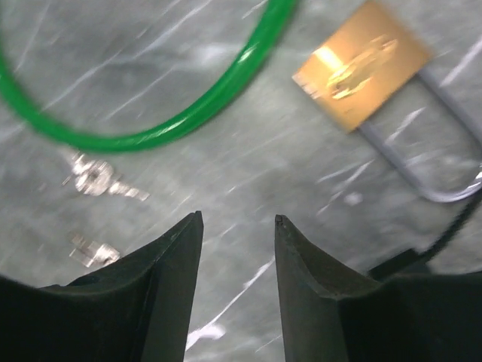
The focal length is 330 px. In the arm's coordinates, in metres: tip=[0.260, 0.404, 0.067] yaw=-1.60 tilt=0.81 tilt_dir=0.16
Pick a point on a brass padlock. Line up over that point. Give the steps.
Brass padlock: at (361, 64)
Spot straight below the gripper: (257, 202)
Offset right in the picture ≈ 0.058 m
Offset up in the picture ≈ 0.077 m
Picture right, in the arm's axes = (cos(yaw), sin(yaw)) = (cos(-1.60), sin(-1.60)) = (-0.029, -1.000)
Picture up, in the arm's axes = (-sin(yaw), cos(yaw)) = (1.000, -0.029)
Move = offset right * picture right + offset up * picture up = 0.058 * (-0.029, -1.000) + 0.077 * (1.000, -0.029) = (0.075, -0.060) m
Target = tip + move = (0.260, 0.404) + (0.075, -0.060) = (0.335, 0.344) m
Distance to move = sqrt(0.075^2 + (-0.060)^2) = 0.096 m
Lined up to begin with (within 0.02 m)? 0.096 >= 0.02, so no
